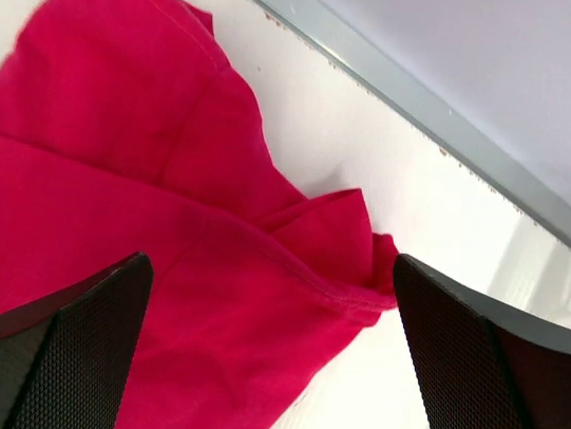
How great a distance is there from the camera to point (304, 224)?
21.4cm

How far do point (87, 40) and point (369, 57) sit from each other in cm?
14.7

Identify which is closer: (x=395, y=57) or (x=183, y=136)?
(x=183, y=136)

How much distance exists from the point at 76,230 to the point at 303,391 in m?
0.143

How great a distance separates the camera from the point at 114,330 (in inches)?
4.59

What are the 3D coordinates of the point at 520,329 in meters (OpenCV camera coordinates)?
(0.048, 0.023, 0.084)

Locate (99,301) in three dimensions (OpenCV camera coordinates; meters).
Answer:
(-0.049, 0.023, 0.107)

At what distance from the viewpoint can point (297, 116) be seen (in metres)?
0.220

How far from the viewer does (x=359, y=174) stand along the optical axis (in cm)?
23.5

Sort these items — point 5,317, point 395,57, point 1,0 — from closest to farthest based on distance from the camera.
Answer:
point 5,317
point 1,0
point 395,57

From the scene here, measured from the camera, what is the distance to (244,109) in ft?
0.652

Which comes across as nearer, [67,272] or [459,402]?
[459,402]

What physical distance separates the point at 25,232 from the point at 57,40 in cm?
8.0

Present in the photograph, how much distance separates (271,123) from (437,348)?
5.53 inches

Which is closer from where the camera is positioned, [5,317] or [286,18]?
[5,317]

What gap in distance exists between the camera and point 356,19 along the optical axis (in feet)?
0.740

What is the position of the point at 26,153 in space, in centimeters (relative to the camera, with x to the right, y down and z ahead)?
(-10.5, -2.5, 16.4)

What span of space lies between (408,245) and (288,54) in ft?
0.425

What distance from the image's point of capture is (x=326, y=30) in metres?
0.225

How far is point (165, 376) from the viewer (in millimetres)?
191

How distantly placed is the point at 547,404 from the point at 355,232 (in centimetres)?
15.8

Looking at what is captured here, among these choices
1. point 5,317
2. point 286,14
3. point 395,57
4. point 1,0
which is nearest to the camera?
point 5,317

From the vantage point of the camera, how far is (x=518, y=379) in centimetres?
7.5
